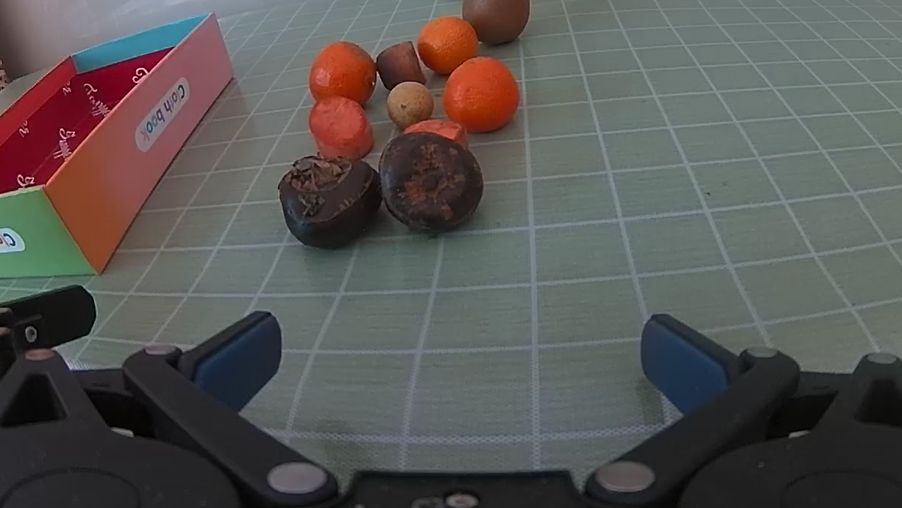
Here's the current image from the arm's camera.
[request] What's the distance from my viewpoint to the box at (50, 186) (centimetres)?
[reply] 20.9 centimetres
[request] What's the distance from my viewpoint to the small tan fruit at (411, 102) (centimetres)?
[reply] 29.1 centimetres
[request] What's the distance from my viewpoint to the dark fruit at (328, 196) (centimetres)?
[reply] 22.4 centimetres
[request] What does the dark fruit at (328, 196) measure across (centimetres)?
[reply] 4.4 centimetres
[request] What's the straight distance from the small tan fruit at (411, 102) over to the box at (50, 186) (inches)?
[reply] 7.5 inches
